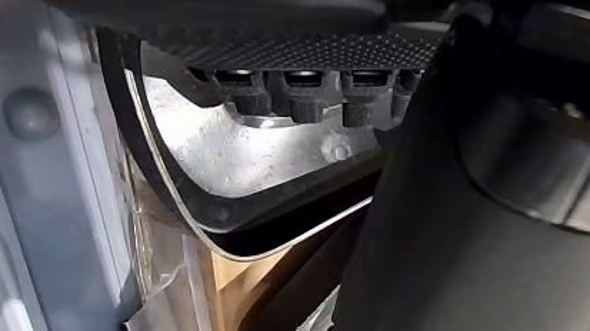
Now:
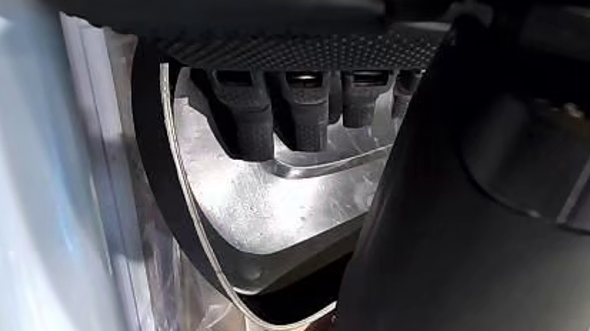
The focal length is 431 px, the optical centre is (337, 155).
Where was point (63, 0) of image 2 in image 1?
on the gripper
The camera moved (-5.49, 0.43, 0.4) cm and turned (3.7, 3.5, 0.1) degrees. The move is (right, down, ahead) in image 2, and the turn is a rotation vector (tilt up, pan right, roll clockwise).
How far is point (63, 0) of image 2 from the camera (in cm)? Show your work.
Match in image 1: it moves with the camera, so can't triangulate
Depth by eye ≈ 6.5 cm
